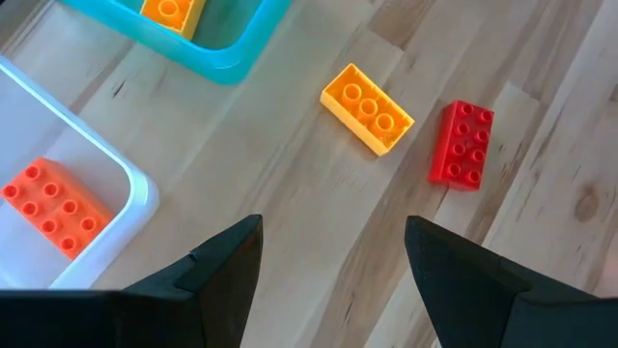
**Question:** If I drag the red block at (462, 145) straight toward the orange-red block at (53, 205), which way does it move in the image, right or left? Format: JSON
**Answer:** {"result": "left"}

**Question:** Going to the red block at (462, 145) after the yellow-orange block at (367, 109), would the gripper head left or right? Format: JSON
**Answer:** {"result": "right"}

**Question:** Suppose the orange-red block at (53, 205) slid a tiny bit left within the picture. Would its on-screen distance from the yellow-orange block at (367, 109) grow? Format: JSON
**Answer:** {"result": "yes"}

